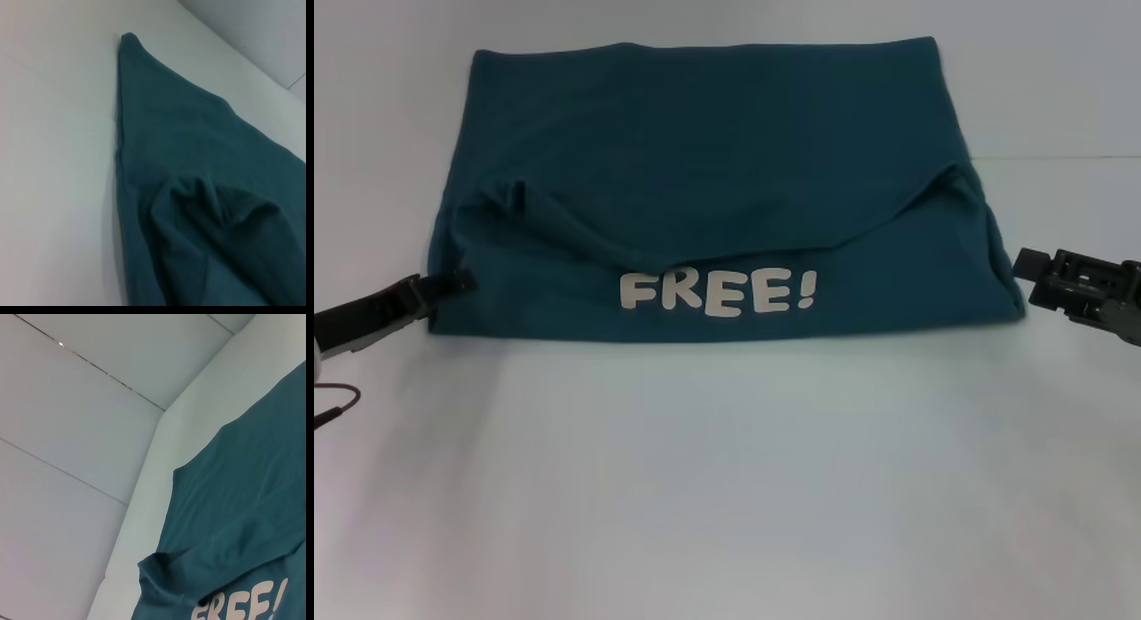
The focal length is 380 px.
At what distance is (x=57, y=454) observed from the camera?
107.7 centimetres

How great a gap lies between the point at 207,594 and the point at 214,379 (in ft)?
2.082

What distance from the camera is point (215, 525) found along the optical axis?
57.1 centimetres

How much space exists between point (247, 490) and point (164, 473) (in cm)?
42.4

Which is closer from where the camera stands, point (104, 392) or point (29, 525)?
point (29, 525)

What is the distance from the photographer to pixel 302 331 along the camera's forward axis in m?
0.652

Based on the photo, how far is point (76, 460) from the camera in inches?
43.13

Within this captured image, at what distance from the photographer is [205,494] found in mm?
659

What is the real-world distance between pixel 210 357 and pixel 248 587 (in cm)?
81.0

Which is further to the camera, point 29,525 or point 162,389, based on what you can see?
point 162,389

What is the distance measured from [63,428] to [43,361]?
21.6 cm

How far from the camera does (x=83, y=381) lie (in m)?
1.203

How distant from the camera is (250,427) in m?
0.638

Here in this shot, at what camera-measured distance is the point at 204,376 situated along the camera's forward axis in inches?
42.84

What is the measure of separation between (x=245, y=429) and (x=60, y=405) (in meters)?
0.653

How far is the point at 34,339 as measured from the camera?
1.173m

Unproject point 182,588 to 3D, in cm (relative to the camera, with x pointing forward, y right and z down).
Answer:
(55.8, 4.3, 17.6)

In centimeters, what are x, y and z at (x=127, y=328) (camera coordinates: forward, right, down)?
(109.9, -7.2, -38.9)

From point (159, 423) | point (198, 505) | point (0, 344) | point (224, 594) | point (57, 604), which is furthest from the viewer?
point (159, 423)

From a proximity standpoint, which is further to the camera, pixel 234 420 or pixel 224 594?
pixel 234 420

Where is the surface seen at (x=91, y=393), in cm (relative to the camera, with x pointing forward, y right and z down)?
(120.2, -18.6, -22.6)

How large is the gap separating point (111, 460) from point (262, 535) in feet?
2.451

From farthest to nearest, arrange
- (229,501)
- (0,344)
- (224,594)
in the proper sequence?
(0,344) → (229,501) → (224,594)
